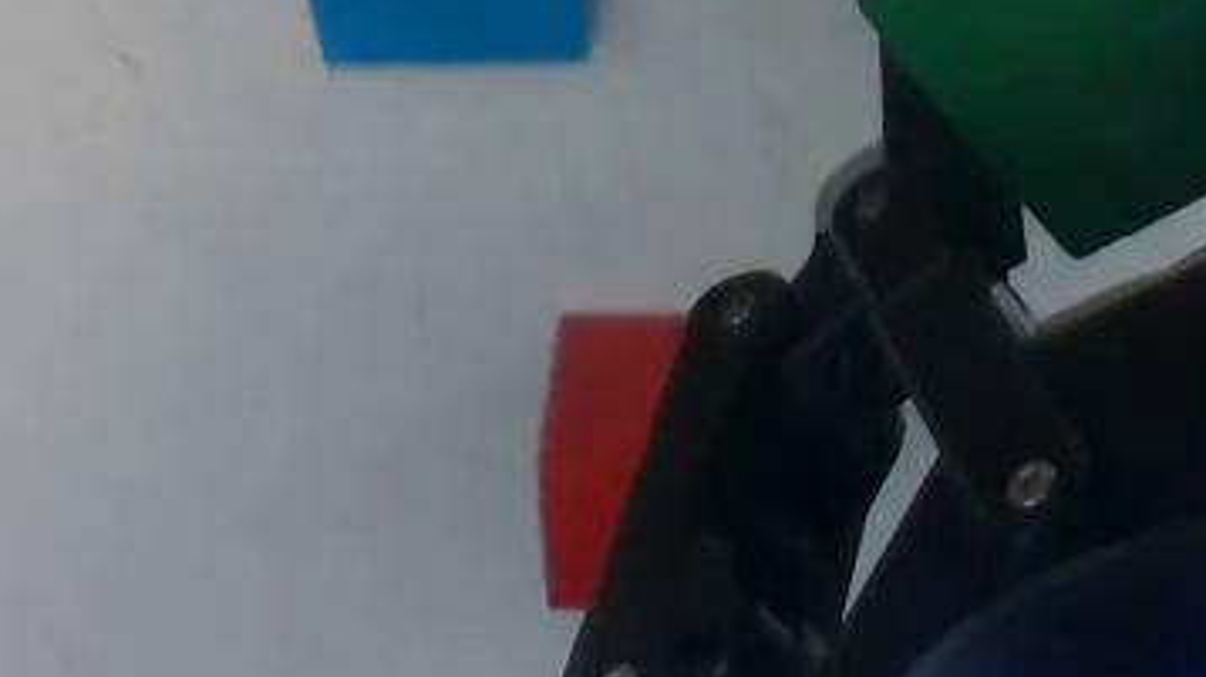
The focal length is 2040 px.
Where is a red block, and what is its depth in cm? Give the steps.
Position in the image: (604, 385)
Edges: (546, 562), (625, 315)
Size in the image = √((625 - 546)² + (562 - 315)²) = 259 px
Actual size ≈ 6.0 cm
Distance from the camera = focal length × actual size / size in the image = 2040 × 6.0 / 259 = 47.3 cm
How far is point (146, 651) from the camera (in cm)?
55.5
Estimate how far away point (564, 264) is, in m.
0.47
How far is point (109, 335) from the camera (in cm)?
48.4
